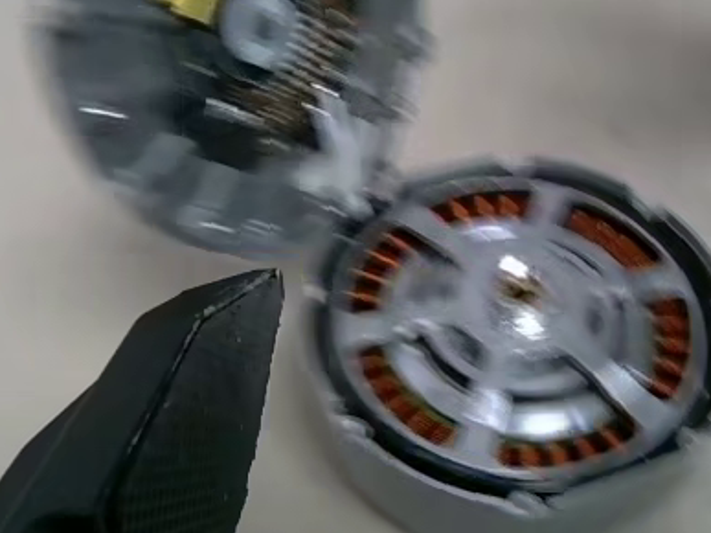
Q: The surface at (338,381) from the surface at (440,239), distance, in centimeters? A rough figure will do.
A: Straight line: 4 centimeters.
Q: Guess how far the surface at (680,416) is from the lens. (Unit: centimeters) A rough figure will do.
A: I'd say 13 centimeters.
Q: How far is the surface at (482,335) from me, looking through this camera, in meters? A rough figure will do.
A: 0.15 meters, roughly.
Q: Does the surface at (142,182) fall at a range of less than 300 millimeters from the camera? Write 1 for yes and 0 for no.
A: 1
